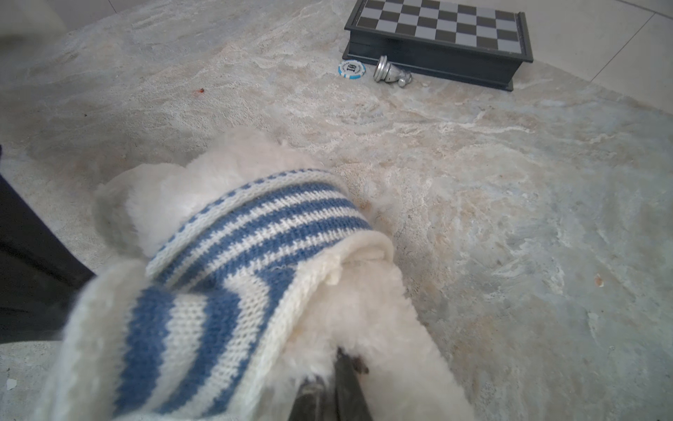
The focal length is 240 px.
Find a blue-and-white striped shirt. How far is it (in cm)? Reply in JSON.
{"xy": [255, 234], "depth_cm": 9.0}
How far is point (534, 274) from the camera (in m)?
0.22
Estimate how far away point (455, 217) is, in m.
0.24
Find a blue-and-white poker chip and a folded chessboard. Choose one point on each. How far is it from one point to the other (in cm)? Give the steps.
Blue-and-white poker chip: at (351, 69), depth ≈ 35.0 cm
Folded chessboard: at (437, 28), depth ≈ 33.5 cm
Gap across the image ≈ 12.8 cm
Depth gap = 35.0 - 33.5 = 1.5 cm
Straight-line distance = √(gap across the image² + depth gap²) = √(12.8² + 1.5²) = 12.9 cm
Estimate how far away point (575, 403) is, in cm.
17.5
